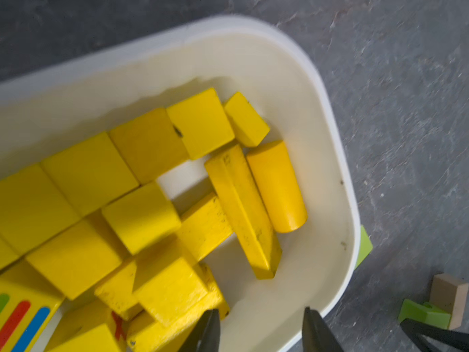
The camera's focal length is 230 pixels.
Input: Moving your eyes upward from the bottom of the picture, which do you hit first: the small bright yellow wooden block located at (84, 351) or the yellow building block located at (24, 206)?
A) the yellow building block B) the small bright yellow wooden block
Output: B)
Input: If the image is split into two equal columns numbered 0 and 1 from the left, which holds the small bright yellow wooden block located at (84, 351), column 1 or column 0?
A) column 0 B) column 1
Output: A)
